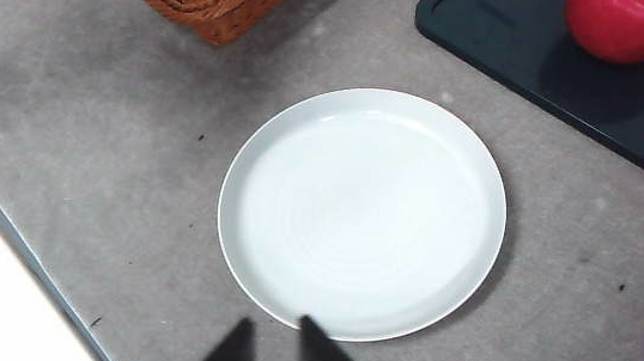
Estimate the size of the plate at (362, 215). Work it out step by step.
Real size ≈ 18.4 cm
Opposite edges: (218, 214), (505, 214)
Size in the image = 505 - 218 = 287 px
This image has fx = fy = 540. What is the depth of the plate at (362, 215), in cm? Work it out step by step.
Depth = focal length × real size / size in the image = 540 × 18.4 / 287 = 34.6 cm
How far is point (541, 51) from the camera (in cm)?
39.7
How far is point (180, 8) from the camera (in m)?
0.407
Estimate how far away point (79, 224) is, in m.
0.410
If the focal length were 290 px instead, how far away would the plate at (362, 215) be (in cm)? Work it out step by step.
Depth = focal length × real size / size in the image = 290 × 18.4 / 287 = 18.6 cm
